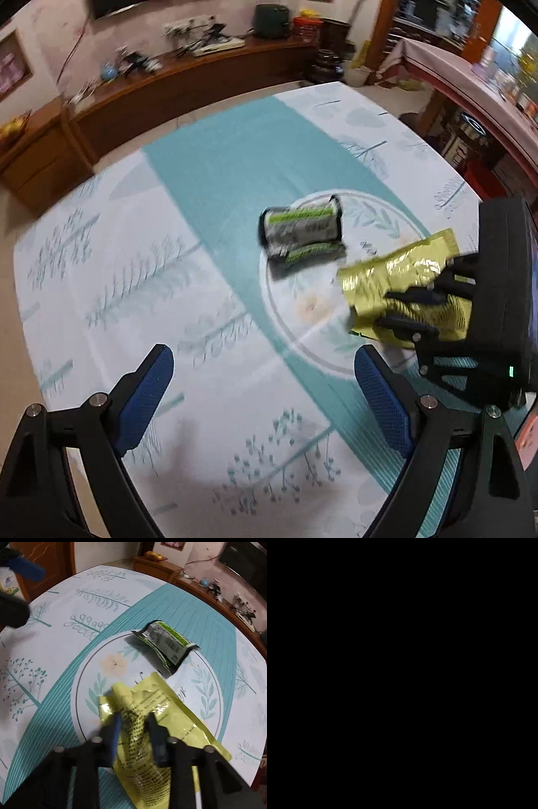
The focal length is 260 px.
Find the distance between the spot at pixel [323, 306] and the camera. Answer: 0.221 meters
What's the depth to the spot at pixel [225, 168]? Answer: 0.278 meters
Tell me the distance from the viewpoint to the spot at pixel [200, 245]. Answer: 0.238 meters
